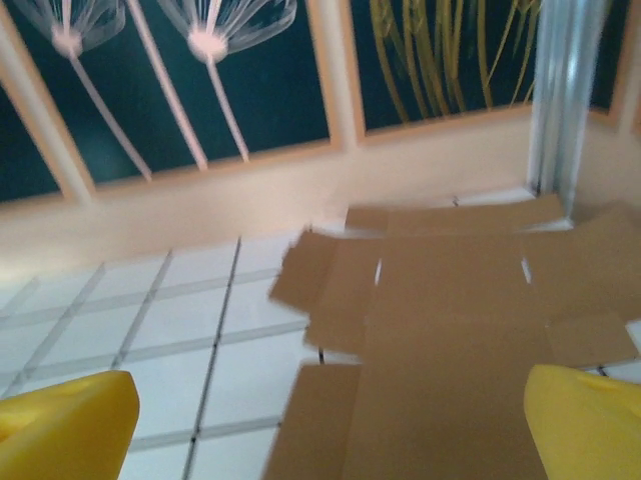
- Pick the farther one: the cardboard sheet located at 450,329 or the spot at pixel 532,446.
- The cardboard sheet located at 450,329
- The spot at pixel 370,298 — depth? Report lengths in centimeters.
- About 39.6 cm
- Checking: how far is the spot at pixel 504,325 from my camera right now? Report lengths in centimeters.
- About 33.4 cm
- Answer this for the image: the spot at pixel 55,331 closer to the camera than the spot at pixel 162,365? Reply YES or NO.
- NO
